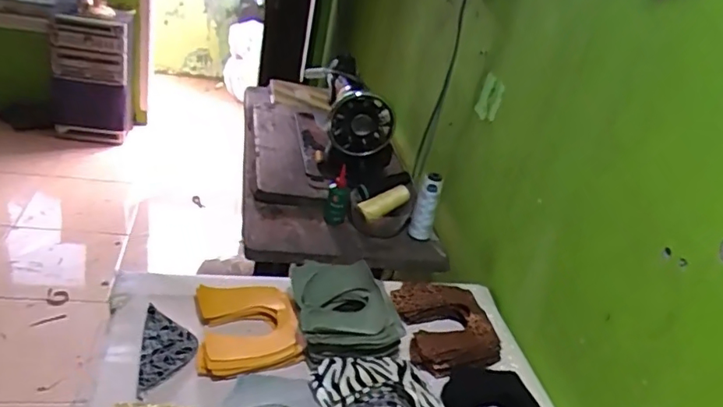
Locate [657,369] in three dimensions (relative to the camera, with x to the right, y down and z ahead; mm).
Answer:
(320, 179, 595)

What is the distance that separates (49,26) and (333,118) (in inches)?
81.01

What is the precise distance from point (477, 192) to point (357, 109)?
0.928 ft

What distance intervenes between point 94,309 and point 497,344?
4.396ft

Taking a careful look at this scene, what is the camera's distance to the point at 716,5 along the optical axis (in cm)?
56.4

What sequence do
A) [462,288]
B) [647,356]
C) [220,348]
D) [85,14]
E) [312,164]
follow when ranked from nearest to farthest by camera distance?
[647,356], [220,348], [462,288], [312,164], [85,14]

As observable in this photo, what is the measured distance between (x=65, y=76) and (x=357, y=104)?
1874mm

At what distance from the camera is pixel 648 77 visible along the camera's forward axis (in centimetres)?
65.7

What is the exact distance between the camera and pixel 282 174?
1143mm

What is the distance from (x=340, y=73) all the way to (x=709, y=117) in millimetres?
828

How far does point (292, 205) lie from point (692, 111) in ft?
2.35

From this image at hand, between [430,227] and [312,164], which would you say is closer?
[430,227]

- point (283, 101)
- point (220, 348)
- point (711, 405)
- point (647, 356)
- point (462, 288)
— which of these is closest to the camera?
point (711, 405)

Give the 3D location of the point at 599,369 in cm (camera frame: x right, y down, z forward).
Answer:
(29.6, 20.6, 68.5)

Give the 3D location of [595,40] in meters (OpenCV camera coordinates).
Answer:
(0.320, -0.223, 0.752)

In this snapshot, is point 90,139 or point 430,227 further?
point 90,139

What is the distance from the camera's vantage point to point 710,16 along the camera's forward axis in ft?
1.89

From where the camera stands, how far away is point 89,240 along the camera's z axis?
2059mm

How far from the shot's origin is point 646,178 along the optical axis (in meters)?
0.64

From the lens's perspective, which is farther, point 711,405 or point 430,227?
point 430,227

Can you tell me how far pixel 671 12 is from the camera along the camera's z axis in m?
0.63

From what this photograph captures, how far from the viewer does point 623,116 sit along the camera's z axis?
0.70 meters

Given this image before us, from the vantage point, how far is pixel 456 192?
45.21 inches
